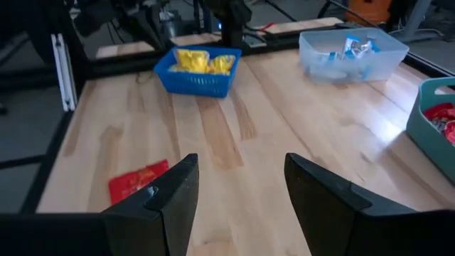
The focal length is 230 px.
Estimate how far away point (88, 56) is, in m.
0.582
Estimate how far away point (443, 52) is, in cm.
231.2
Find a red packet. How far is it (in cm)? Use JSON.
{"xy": [139, 181], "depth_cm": 31.0}
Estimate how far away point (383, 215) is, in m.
0.056
